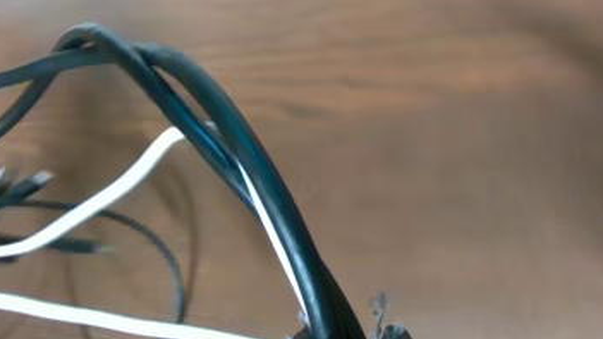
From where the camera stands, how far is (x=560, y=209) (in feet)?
0.822

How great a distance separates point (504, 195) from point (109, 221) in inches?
11.20

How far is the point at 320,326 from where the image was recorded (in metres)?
0.085

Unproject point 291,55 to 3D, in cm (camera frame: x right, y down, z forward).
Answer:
(-0.6, -7.6, 37.6)

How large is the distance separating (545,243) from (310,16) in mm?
216

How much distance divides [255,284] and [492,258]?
5.50 inches

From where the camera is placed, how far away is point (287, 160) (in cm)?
34.7

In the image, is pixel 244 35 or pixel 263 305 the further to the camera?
pixel 244 35

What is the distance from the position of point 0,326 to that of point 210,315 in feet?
0.691

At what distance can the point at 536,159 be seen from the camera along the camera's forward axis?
0.866 feet

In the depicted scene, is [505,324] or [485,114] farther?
[485,114]

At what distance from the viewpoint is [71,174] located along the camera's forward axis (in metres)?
0.462

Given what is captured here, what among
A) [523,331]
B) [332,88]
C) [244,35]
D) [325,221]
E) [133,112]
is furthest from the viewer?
[133,112]

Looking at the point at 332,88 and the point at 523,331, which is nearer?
the point at 523,331

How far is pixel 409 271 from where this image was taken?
0.281m

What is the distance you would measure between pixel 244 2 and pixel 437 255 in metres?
0.246

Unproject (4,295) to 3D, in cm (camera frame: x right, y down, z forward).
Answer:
(-23.5, 10.0, 45.8)

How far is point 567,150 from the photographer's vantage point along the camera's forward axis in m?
0.258

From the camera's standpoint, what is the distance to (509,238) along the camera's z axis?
0.259m

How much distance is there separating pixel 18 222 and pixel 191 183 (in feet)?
0.623

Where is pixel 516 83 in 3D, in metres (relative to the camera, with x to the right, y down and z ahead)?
(0.112, -0.045, 0.283)

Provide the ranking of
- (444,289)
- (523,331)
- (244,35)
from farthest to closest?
(244,35) → (444,289) → (523,331)

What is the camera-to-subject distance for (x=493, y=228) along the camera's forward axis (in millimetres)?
265
